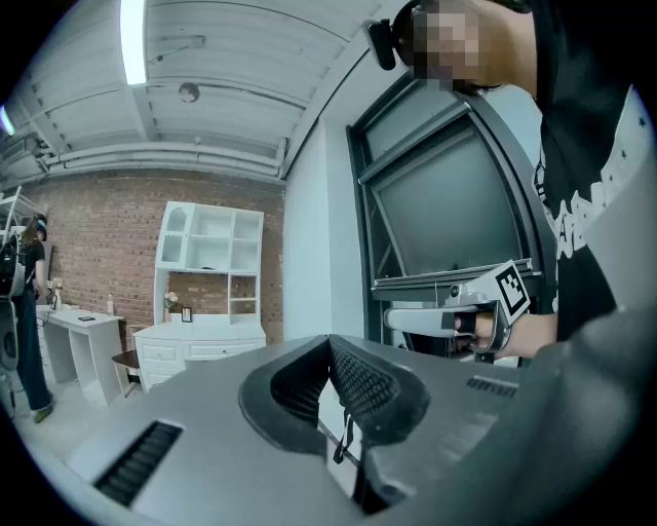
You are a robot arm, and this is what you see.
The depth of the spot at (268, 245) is 1.83 m.
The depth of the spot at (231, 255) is 1.38 m.
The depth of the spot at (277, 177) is 1.83 m.
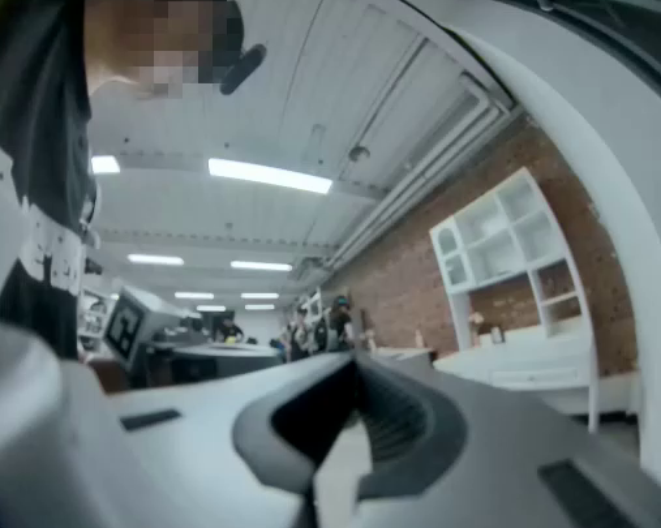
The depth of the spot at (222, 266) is 4.45 m.
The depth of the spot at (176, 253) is 3.58 m.
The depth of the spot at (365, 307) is 3.42 m.
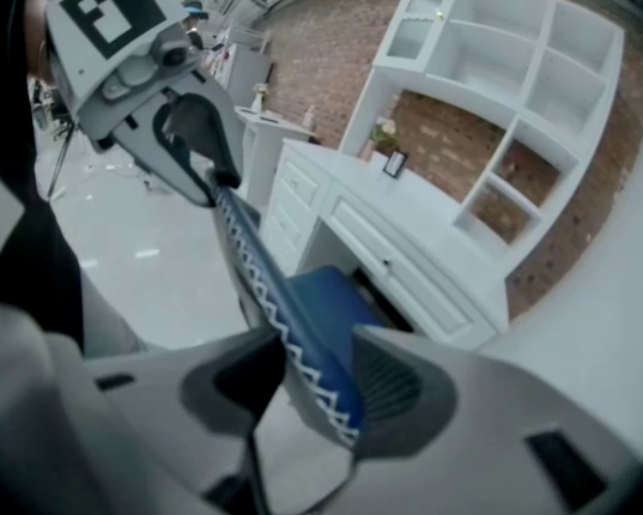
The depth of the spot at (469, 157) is 0.66 m.
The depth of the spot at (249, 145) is 1.31 m.
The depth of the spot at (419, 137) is 0.81 m.
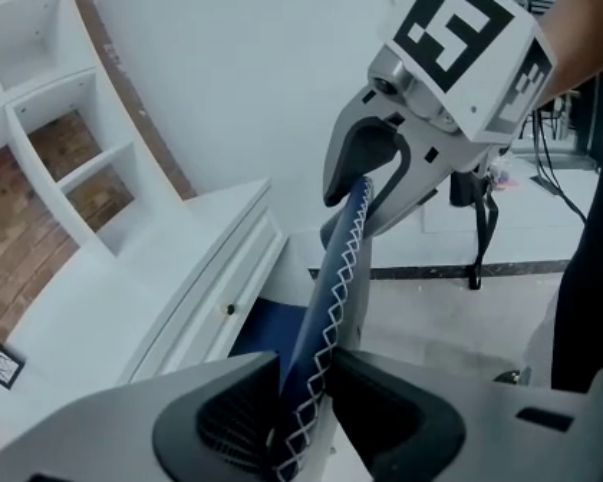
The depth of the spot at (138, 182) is 0.63 m.
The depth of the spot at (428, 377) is 0.07 m.
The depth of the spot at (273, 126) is 0.72 m.
